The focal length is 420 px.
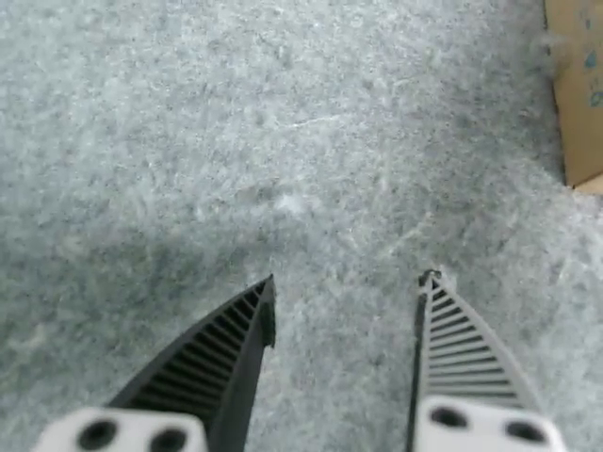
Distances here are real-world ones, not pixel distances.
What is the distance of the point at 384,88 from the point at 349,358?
135 millimetres

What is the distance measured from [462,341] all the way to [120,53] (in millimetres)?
184

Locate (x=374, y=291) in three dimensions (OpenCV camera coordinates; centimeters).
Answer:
(3.1, 2.8, 18.0)

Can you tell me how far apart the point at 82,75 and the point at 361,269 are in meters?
0.147

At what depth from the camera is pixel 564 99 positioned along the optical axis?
23.1 centimetres

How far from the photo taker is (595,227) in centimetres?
21.8

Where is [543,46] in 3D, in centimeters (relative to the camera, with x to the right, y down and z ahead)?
(14.4, -10.7, 25.4)

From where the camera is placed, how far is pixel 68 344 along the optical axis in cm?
15.0

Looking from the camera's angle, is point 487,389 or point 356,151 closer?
point 487,389

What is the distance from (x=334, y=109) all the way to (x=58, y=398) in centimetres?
16.4

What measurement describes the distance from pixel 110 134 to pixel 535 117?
8.51 inches

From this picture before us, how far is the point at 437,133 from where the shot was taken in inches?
8.49

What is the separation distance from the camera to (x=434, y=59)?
9.13 inches

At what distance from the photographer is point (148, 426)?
2.84 inches

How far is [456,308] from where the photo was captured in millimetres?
109

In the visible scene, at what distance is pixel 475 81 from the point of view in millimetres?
233

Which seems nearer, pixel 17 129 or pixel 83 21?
pixel 17 129

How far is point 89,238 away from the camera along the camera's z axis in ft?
0.533

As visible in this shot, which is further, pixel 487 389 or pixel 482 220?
pixel 482 220

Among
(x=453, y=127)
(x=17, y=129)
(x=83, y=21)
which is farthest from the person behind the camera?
(x=453, y=127)

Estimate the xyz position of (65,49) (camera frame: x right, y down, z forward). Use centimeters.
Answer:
(-10.4, -7.7, 18.7)

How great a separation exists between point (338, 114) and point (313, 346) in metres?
0.109

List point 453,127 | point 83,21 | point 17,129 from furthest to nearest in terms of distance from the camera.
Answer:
point 453,127 > point 83,21 > point 17,129
